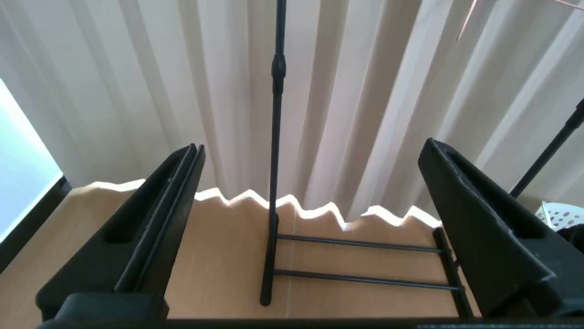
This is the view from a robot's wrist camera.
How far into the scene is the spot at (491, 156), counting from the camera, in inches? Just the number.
47.0
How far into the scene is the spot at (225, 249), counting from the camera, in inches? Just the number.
50.0
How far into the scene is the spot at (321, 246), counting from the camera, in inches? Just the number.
51.2
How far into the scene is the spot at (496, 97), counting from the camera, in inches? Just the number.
38.2
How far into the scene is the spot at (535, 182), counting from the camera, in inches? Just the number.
48.4
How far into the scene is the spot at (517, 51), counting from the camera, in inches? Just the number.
34.4
